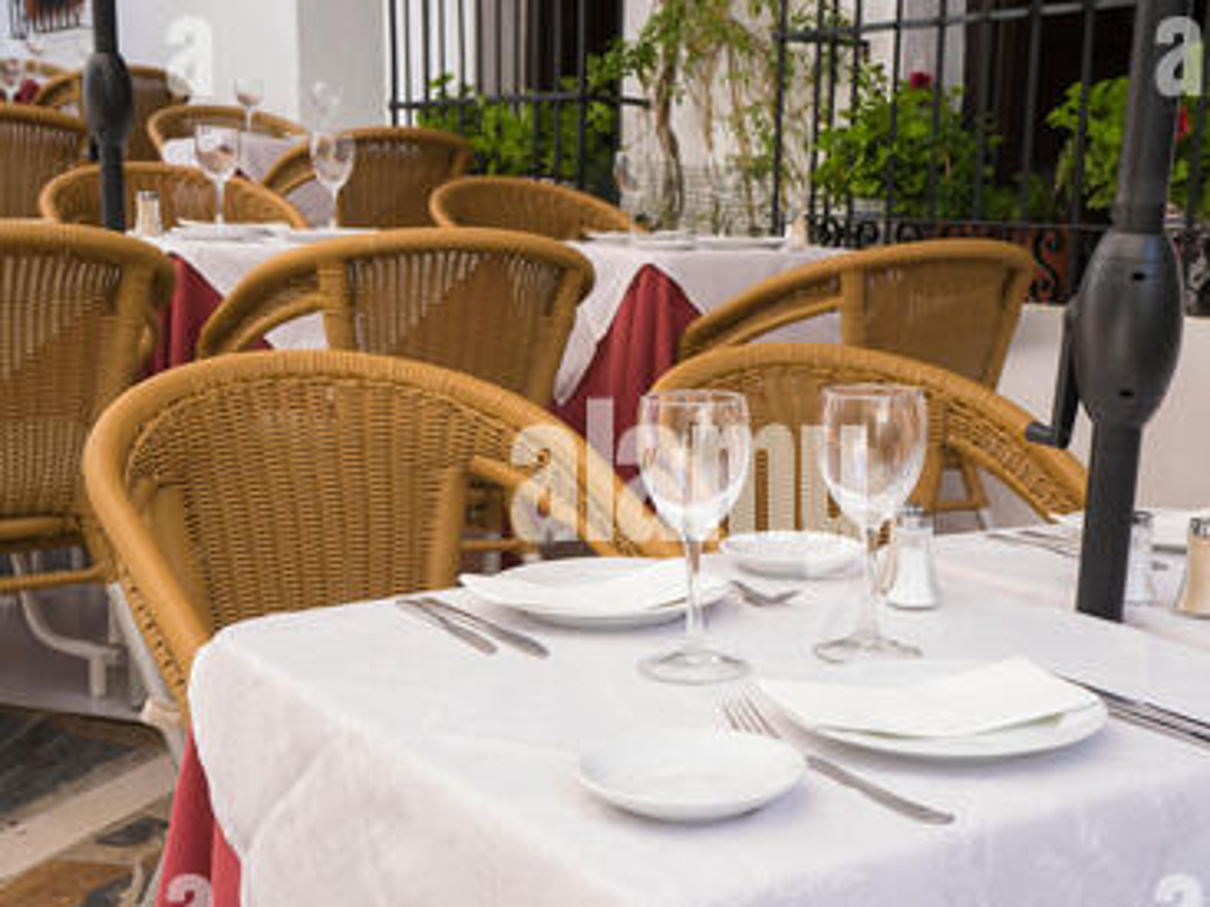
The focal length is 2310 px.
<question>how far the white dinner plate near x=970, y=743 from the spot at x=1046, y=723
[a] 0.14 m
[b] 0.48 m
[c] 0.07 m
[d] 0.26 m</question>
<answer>c</answer>
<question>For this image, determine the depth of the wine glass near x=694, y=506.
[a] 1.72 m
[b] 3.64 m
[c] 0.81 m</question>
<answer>a</answer>
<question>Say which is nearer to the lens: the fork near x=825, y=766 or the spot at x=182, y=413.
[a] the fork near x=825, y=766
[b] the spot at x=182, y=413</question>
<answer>a</answer>
